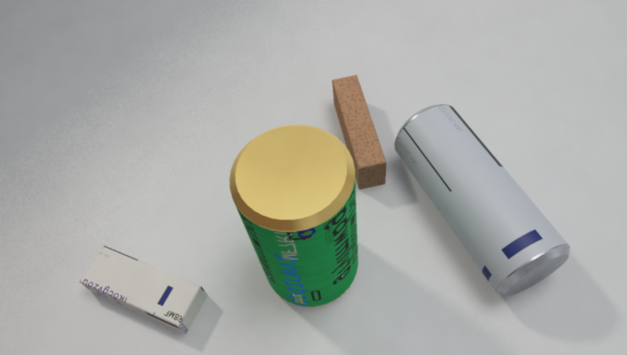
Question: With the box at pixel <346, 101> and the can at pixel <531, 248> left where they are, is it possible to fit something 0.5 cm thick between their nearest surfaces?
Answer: Yes.

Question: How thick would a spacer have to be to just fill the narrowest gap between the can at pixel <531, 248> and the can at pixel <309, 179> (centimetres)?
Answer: 6.0 cm.

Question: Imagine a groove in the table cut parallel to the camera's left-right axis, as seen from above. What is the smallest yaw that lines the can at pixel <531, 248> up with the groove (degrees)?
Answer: 65 degrees.

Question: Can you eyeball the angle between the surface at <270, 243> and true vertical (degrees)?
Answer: 0 degrees.

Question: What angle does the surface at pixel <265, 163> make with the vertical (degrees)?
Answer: 90 degrees.

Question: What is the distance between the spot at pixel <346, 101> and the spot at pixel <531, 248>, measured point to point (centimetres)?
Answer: 17.7 cm.

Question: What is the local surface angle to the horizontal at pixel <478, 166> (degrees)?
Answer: 5 degrees.

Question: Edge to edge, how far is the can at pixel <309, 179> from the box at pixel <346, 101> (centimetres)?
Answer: 3.6 cm.

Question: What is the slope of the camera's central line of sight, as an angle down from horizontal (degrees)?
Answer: 57 degrees.

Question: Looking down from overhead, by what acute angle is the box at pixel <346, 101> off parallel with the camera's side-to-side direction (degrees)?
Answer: 79 degrees.

